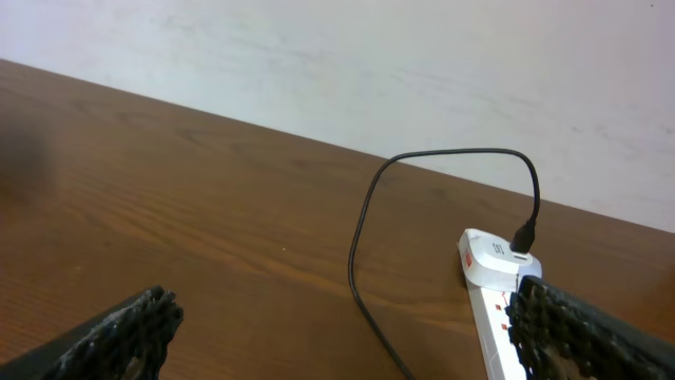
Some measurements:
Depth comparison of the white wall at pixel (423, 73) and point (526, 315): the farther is the white wall at pixel (423, 73).
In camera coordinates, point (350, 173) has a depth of 52.9 centimetres.
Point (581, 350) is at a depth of 6.5 centimetres.
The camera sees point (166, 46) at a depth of 58.9 centimetres.
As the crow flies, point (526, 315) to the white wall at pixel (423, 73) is 49.3 centimetres.
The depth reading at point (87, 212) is 35.2 centimetres.
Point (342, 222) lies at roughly 41.9 centimetres from the camera.
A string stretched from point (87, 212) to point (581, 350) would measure 41.8 centimetres.
